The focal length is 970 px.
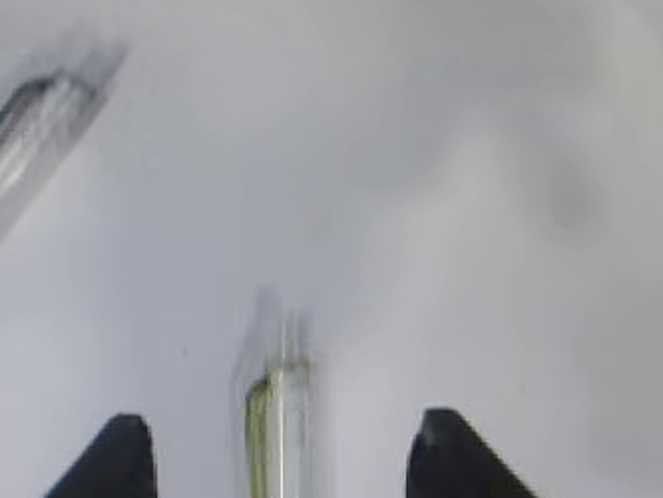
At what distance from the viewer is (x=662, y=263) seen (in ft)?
0.796

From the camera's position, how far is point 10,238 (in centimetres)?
23.1

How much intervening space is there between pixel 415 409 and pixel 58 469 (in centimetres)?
8.7

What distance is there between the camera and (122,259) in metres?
0.233

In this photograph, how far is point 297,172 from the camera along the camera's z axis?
236mm

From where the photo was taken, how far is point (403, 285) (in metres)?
0.238

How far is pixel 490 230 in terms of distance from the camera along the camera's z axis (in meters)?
0.239

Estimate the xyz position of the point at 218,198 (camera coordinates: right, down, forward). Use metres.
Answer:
(-0.027, -0.012, 0.234)

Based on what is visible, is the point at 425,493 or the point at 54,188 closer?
the point at 425,493

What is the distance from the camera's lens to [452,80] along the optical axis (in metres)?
0.240

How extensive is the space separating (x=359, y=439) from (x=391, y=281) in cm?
3.9

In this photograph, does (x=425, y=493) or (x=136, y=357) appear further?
(x=136, y=357)

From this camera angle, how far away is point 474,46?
0.240 m

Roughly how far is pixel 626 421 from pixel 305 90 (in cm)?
11.2

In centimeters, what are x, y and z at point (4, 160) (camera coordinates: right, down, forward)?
(-7.6, -2.1, 22.4)

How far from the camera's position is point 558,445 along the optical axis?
0.241 metres

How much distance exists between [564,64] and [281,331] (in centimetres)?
9.5

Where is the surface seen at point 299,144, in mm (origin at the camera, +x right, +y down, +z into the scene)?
(-8, -25, 236)

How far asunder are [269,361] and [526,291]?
6.5 centimetres

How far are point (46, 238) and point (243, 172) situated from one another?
1.96 inches
